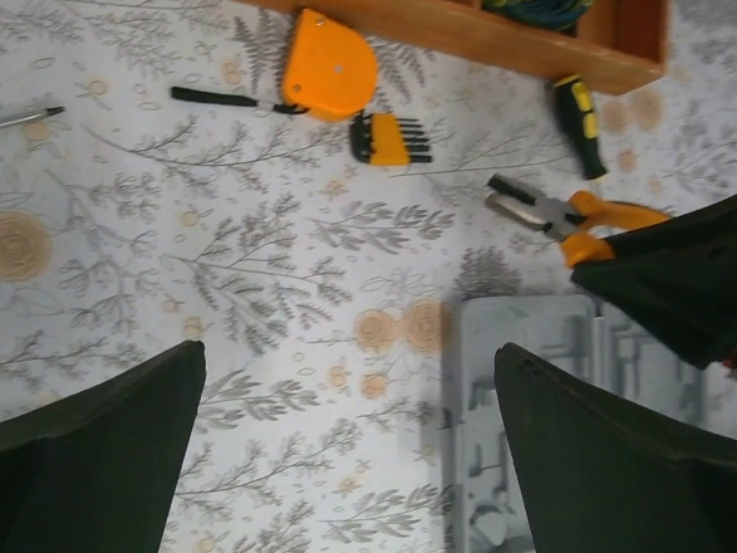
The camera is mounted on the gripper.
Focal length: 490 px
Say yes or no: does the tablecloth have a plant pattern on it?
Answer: Yes, leafy sprigs.
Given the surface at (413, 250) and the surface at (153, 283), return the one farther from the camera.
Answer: The surface at (413, 250) sits farther back.
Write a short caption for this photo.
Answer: Hand tools on a patterned tablecloth
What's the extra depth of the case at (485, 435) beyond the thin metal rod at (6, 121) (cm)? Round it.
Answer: My estimate is 10 centimetres.
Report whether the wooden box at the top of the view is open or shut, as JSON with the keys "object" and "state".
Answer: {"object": "wooden box", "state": "open"}
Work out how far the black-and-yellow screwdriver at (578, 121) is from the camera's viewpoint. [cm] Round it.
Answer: About 38 centimetres.
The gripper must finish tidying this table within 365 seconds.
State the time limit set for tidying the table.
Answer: The time limit for tidying the table is 365 seconds.
